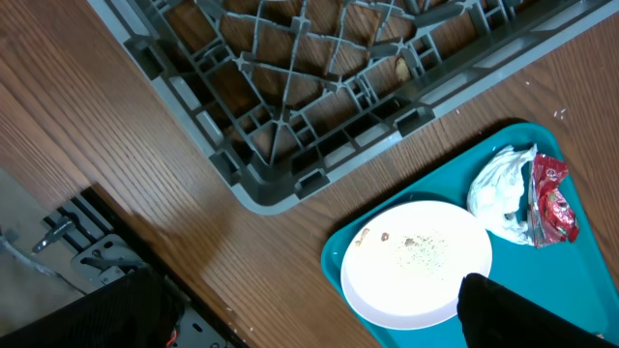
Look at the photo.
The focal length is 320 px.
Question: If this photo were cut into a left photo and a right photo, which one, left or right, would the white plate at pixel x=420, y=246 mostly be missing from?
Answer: Left

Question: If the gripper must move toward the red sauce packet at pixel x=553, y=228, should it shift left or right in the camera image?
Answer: Right

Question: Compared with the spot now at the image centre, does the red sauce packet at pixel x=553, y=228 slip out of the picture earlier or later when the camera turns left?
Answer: Earlier

